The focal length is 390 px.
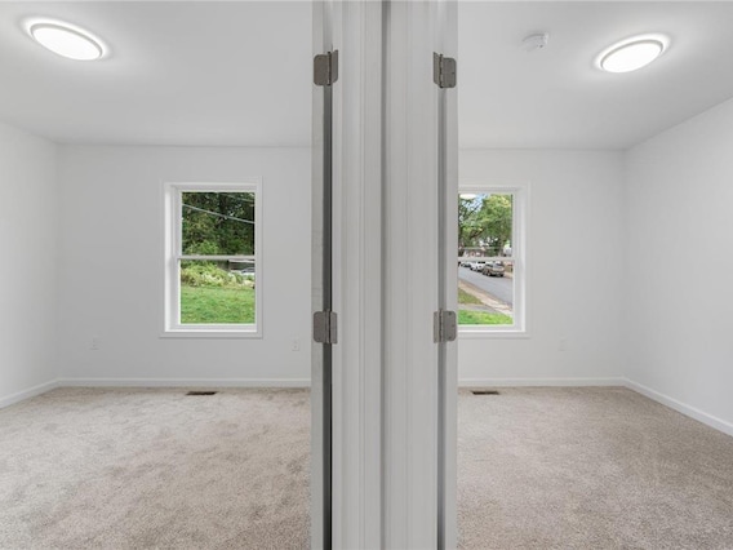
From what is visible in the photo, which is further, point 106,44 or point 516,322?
point 516,322

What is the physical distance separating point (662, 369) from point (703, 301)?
2.60 ft

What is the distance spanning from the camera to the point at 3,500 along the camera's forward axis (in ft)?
6.87

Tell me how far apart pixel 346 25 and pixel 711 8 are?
1.98 m

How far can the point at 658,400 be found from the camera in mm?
3483

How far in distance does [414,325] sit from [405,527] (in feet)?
1.83

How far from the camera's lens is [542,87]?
2.69 m

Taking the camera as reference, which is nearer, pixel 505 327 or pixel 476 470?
pixel 476 470

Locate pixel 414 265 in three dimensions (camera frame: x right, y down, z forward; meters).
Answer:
(0.13, -0.03, 1.07)

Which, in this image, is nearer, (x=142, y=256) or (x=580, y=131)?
(x=580, y=131)

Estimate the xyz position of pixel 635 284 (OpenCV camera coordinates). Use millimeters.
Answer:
(2716, 97, 3826)

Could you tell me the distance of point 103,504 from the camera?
6.70ft

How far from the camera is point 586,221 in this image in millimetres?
4001

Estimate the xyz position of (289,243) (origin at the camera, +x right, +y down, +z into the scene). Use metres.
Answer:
(-0.79, -0.33, 4.09)

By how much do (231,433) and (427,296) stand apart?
2.45 m

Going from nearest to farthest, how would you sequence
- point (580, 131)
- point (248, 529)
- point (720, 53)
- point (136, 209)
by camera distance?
1. point (248, 529)
2. point (720, 53)
3. point (580, 131)
4. point (136, 209)

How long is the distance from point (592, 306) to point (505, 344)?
3.29 ft

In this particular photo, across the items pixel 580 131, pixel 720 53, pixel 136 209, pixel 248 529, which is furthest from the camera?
pixel 136 209

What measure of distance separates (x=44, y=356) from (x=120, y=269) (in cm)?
109

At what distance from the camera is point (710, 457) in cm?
243

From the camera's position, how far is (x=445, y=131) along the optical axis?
1.14 meters

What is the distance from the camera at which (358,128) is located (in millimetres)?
1069

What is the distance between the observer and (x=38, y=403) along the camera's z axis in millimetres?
3631
